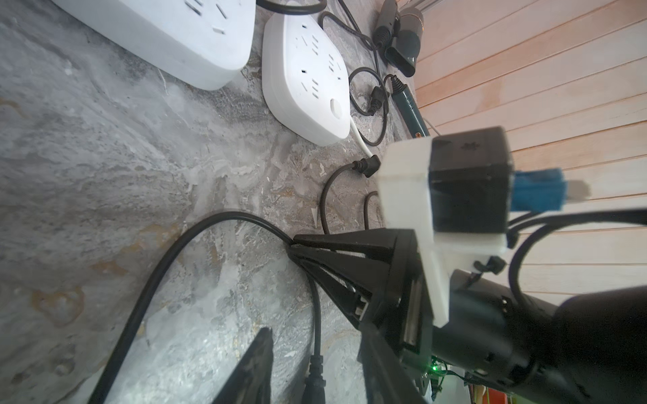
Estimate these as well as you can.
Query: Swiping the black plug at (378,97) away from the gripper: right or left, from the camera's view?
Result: Right
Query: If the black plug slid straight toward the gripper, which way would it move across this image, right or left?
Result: Left
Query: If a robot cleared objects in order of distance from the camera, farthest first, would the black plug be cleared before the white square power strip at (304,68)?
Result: Yes
